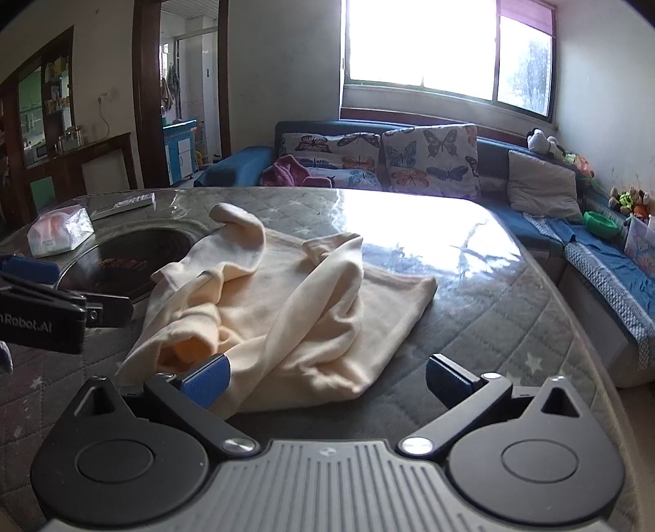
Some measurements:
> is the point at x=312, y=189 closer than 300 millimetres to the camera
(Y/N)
N.
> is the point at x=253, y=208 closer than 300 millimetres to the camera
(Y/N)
N.
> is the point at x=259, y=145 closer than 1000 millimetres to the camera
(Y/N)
N.
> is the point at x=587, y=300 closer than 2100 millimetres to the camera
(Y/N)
Y.
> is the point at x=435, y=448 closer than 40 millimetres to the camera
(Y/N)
N.
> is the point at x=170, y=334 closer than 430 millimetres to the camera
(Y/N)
Y.
